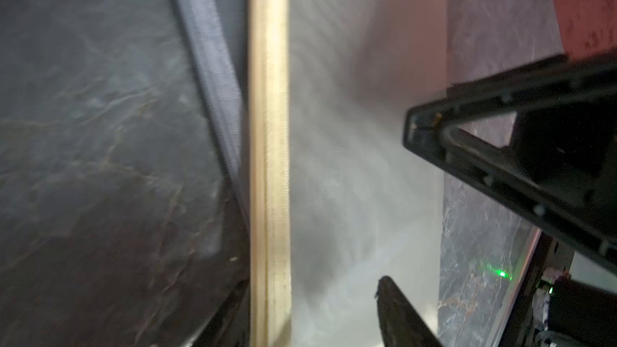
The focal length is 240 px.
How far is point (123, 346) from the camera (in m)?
0.085
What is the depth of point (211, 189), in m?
0.100
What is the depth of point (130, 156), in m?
0.086
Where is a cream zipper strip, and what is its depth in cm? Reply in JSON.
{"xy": [271, 162], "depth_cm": 9.4}
